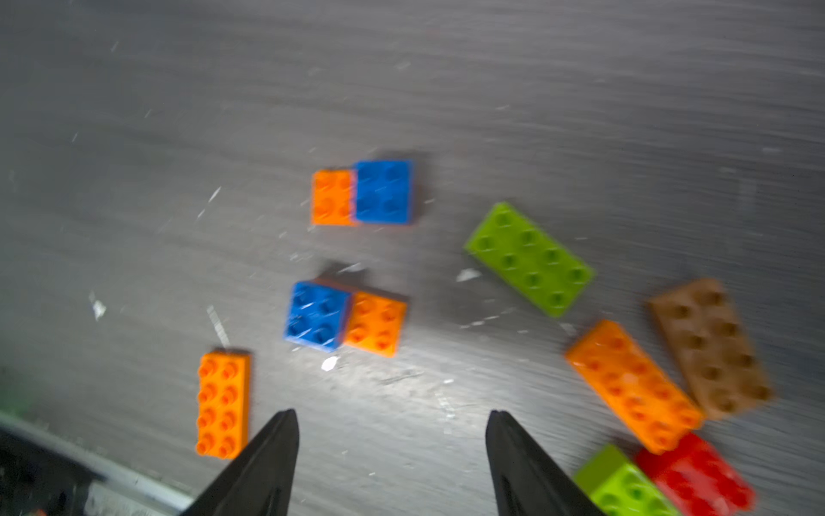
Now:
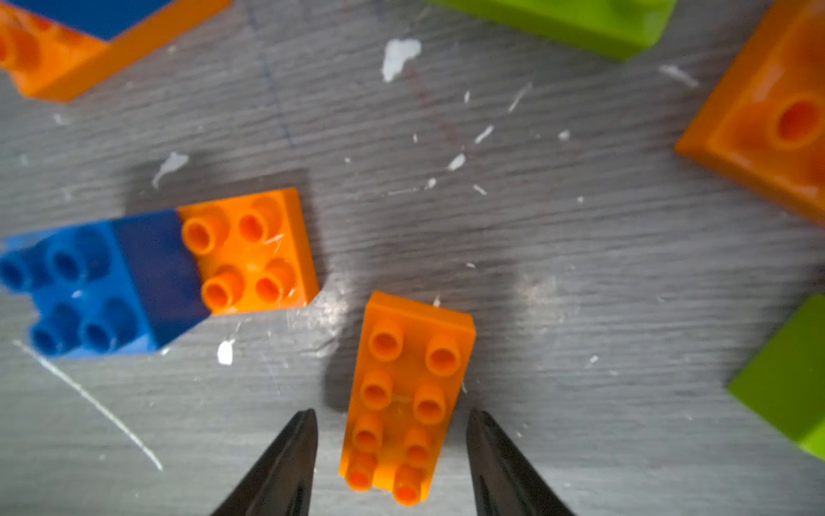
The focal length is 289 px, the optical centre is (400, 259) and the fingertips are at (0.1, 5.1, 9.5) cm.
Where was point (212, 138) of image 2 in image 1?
[377, 267]
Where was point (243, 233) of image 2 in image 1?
[380, 315]
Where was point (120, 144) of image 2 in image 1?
[332, 250]
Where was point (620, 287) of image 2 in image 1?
[532, 406]
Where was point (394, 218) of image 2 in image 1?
[443, 334]
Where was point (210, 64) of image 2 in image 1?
[390, 242]
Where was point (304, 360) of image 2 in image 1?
[369, 383]
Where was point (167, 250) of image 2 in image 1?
[347, 310]
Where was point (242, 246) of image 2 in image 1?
[375, 319]
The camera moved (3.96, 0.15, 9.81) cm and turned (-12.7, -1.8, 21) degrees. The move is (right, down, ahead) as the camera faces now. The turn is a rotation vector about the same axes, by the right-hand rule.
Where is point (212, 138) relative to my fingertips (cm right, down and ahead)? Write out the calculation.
Match in image 1: (377, 267)
Lens distortion: small
With the camera's turn undone = (377, 267) rotated by (12.7, 1.8, -21) degrees = (378, 210)
Shift in x = 378 - 212 = 166 px
Pixels from centre = 378 - 400 = -22 px
Depth = (focal length * move right - pixels from centre * move ahead) / shift = (289 * 3.96 - (-22) * 9.81) / 166 = (1144.44 - (-215.82)) / 166 = 1360.26 / 166 = 8.2 cm
Right of the camera ≈ -5.3 cm
Down from the camera ≈ -3.2 cm
Offset = (right, down, depth) - fingertips = (-5.3, -3.2, 8.2) - (0.1, 5.1, 9.5) = (-5.4, -8.3, -1.3) cm
If I closed now, would that point be between the fingertips? no
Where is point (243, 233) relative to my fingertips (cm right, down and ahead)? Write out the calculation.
Match in image 1: (380, 315)
Lens distortion: small
With the camera's turn undone = (380, 315) rotated by (12.7, 1.8, -21) degrees = (399, 253)
Shift in x = 399 - 243 = 156 px
Pixels from centre = 399 - 400 = -1 px
Depth = (focal length * move right - pixels from centre * move ahead) / shift = (289 * 3.96 - (-1) * 9.81) / 156 = (1144.44 - (-9.81)) / 156 = 1154.25 / 156 = 7.4 cm
Right of the camera = (x - centre x) * depth / focal length = (243 - 400) * 7.4 / 289 = -4.0 cm
Down from the camera = (y - centre y) * depth / focal length = (233 - 259) * 7.4 / 289 = -0.7 cm
Offset = (right, down, depth) - fingertips = (-4.0, -0.7, 7.4) - (0.1, 5.1, 9.5) = (-4.1, -5.8, -2.1) cm
If I closed now, would that point be between the fingertips? no
